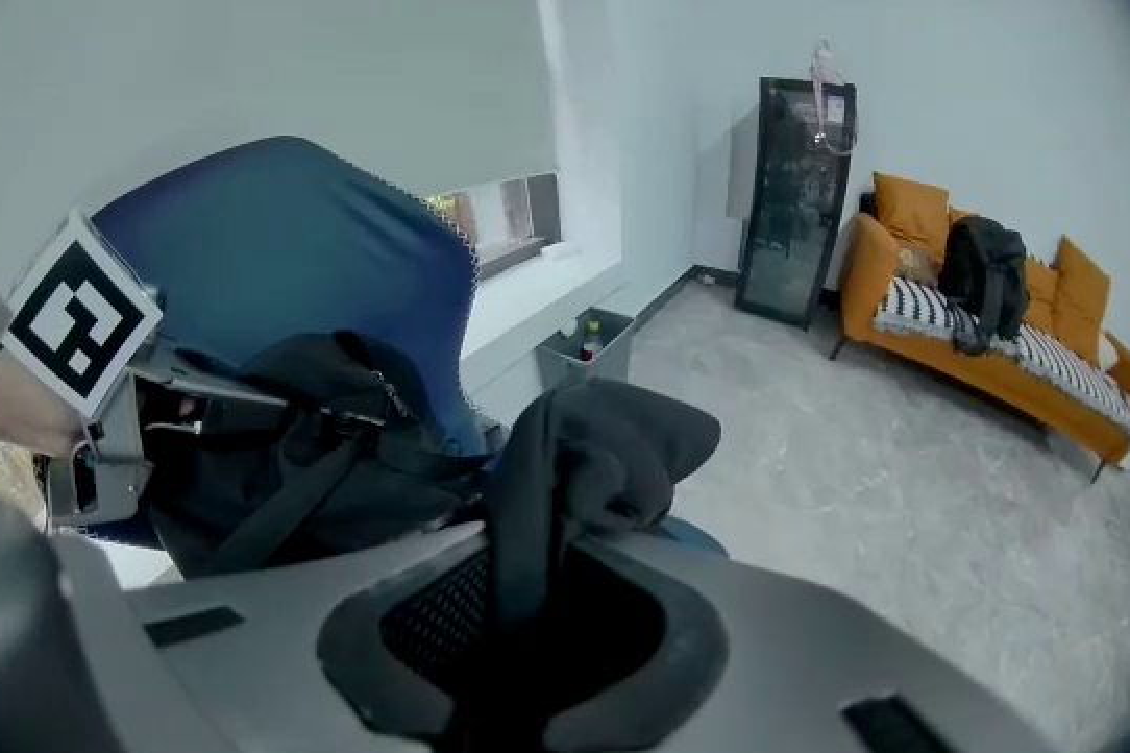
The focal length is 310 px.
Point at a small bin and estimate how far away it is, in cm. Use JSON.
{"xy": [611, 363], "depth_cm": 83.8}
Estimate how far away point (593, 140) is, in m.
0.808
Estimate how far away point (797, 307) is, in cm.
115.1
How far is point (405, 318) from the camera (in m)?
0.330
